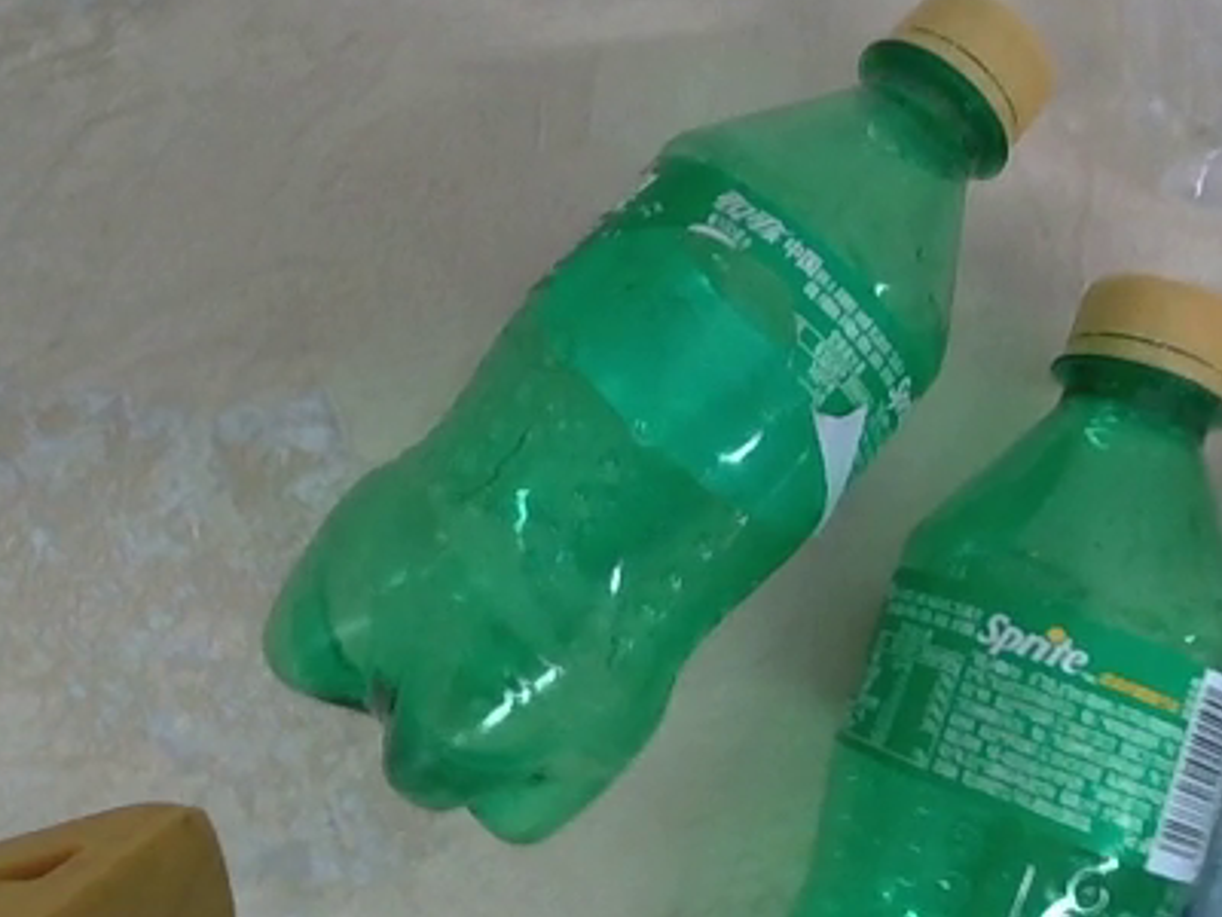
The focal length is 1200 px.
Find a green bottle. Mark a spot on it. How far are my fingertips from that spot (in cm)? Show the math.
Where the fingertips would meet: at (767, 842), depth ≈ 9.4 cm
Green bottle: at (1037, 744), depth ≈ 17.3 cm
Ahead = object depth - fingertip depth = 17.3 - 9.4 = 7.9 cm
Right of the fingertips ≈ 4.0 cm
Down from the fingertips ≈ 1.5 cm
Distance = sqrt(ahead^2 + right^2 + down^2) = sqrt(7.9^2 + 4.0^2 + 1.5^2) = 9.0 cm
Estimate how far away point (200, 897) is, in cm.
9.2
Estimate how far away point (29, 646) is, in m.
0.21
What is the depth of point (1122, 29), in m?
0.24
